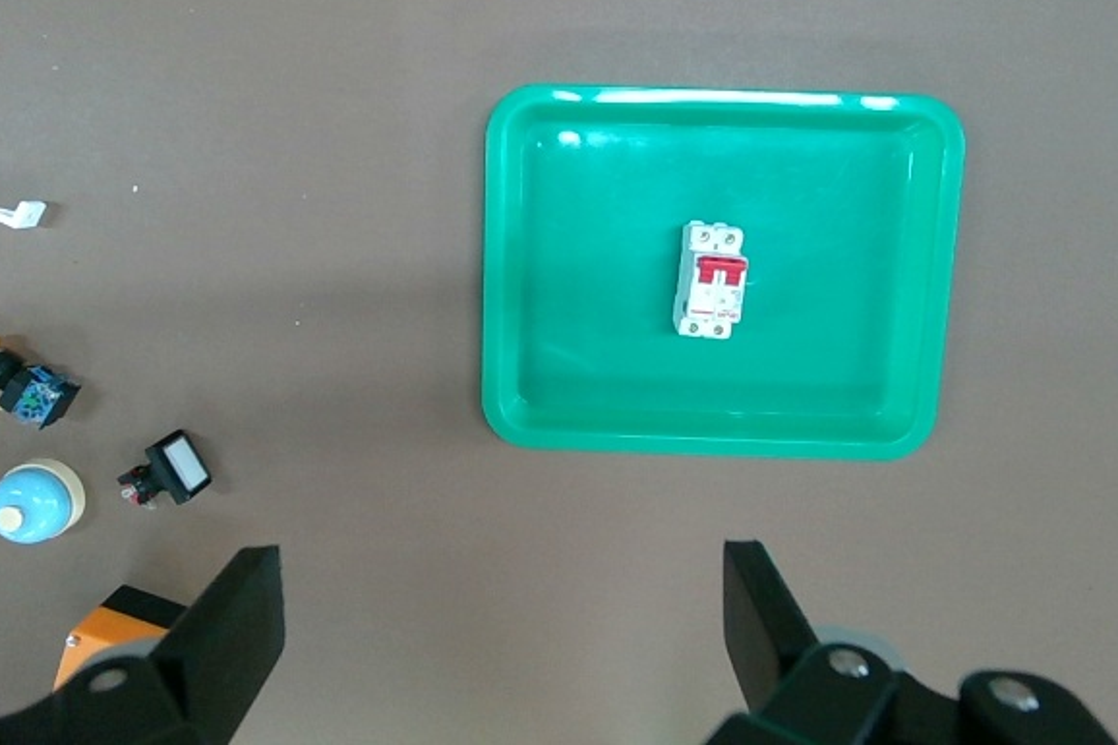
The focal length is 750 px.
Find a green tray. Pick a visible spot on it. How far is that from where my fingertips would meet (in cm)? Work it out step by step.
Where the fingertips would meet: pixel (502, 556), depth: about 16.4 cm
Green tray: pixel (838, 184), depth: about 54.8 cm
Forward = object depth - fingertip depth = 54.8 - 16.4 = 38.4 cm
Right of the fingertips: about 22.1 cm
Down from the fingertips: about -13.2 cm
Straight-line distance = sqrt(forward^2 + right^2 + down^2) = sqrt(38.4^2 + 22.1^2 + (-13.2)^2) = 46.2 cm
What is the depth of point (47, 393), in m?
0.56
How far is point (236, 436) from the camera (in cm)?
59.3
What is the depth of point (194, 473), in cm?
58.0
